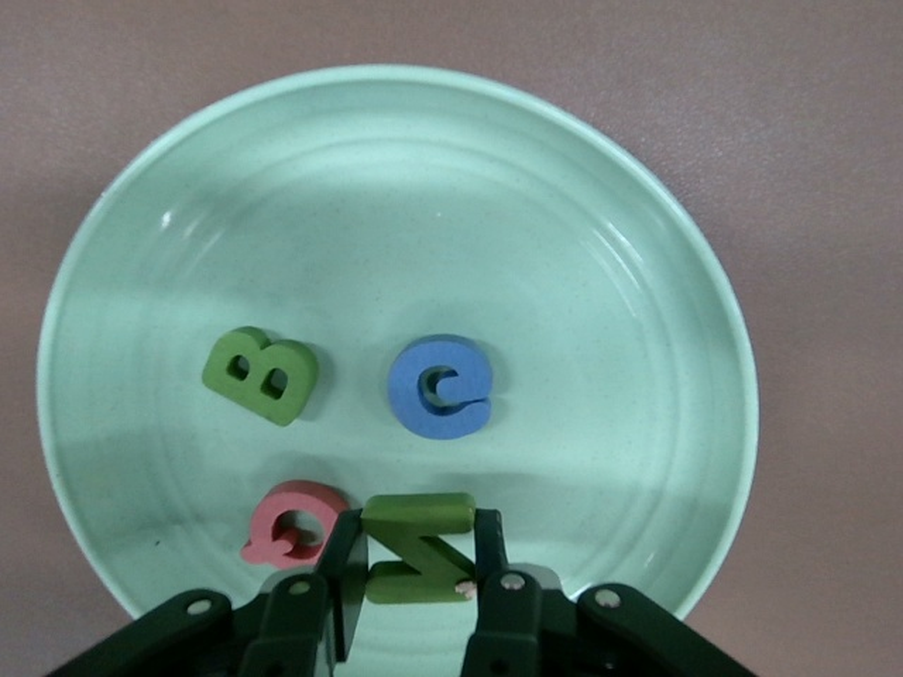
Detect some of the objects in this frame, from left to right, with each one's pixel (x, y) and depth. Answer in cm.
1. green letter B: [275, 381]; 16.9 cm
2. light green plate: [356, 215]; 15.6 cm

